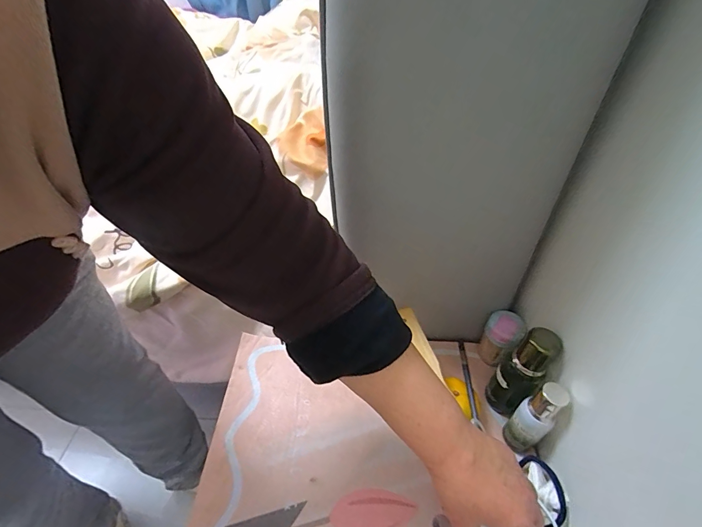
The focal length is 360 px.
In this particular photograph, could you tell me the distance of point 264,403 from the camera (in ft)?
1.600

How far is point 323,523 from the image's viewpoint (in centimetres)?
39.3

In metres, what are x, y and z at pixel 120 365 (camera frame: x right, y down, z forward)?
(-0.342, 0.152, 0.536)

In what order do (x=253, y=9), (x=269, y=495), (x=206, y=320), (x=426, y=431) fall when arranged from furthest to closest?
(x=253, y=9) → (x=206, y=320) → (x=269, y=495) → (x=426, y=431)

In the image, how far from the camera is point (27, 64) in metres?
0.140

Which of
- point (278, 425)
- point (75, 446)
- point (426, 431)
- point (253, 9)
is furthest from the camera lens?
point (253, 9)

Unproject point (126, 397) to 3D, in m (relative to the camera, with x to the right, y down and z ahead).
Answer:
(-0.351, 0.209, 0.563)

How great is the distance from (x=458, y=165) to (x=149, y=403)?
61.9 centimetres

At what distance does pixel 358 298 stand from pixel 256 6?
67.62 inches

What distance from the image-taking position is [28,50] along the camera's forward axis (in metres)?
0.138

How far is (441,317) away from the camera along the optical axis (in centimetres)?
57.5

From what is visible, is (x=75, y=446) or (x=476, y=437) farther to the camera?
(x=75, y=446)

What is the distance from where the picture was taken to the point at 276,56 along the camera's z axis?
95.5 centimetres

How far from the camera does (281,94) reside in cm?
66.2

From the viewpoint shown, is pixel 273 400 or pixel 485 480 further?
pixel 273 400

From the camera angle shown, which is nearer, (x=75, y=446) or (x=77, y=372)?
(x=77, y=372)

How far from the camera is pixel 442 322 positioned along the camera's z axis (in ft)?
1.887

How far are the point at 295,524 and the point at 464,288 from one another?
1.221 ft

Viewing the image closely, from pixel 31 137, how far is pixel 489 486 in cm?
37.4

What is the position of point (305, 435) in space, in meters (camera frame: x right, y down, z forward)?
(-0.058, 0.218, 0.458)

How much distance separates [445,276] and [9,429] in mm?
633

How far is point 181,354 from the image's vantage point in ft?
2.562

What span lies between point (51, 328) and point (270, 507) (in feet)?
1.174
